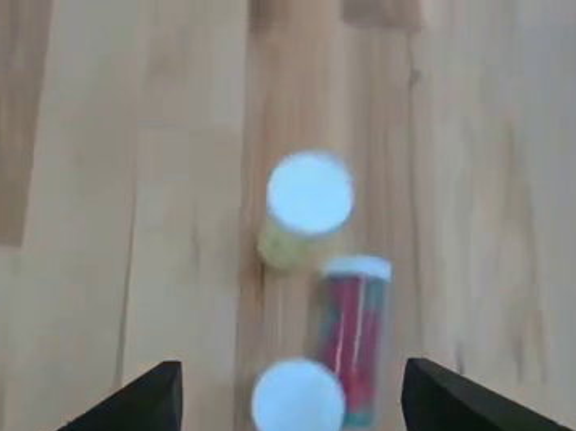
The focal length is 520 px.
* **gripper-frame offset to the white cap at [299, 394]:** Right 0.4 cm, down 2.2 cm, forward 3.1 cm.
